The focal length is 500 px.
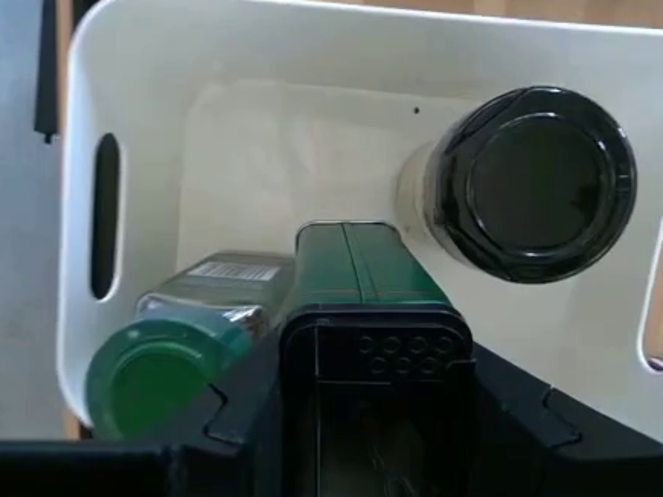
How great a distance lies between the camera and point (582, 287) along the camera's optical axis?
22.0 cm

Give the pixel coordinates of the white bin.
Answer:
[206, 73]

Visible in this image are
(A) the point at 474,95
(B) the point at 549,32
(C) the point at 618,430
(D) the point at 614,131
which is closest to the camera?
(C) the point at 618,430

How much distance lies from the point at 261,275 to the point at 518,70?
11.1 cm

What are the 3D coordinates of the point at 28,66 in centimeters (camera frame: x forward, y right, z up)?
(106.7, -67.0, 40.2)

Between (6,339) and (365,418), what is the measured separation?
1.334m

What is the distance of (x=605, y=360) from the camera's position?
0.192 meters

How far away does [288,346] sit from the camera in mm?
77

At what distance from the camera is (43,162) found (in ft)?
3.569

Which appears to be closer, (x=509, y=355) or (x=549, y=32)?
(x=549, y=32)

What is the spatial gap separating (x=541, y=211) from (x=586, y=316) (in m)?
0.135

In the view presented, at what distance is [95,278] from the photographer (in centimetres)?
16.7

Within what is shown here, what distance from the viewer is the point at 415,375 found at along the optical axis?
7.7 centimetres

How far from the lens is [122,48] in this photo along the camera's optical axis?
0.148 metres

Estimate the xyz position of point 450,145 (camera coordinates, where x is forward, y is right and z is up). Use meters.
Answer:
(0.112, 0.027, 0.023)

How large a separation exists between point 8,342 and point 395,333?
4.396 feet

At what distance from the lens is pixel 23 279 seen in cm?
112.2

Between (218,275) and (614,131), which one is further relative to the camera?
(218,275)

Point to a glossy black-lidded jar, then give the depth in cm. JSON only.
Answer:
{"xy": [526, 179], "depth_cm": 10.9}
